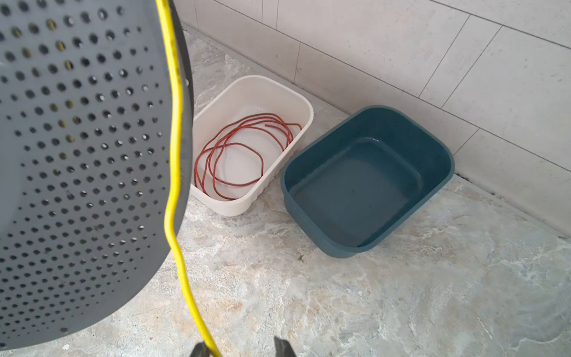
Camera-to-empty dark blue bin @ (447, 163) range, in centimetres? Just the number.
44.2

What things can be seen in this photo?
A perforated grey object, a yellow cable, a white bin holding a red cable, and an empty dark teal bin are in view.

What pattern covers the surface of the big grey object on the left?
Rows of small round holes

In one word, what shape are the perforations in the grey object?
Round

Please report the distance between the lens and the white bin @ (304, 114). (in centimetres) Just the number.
49.1

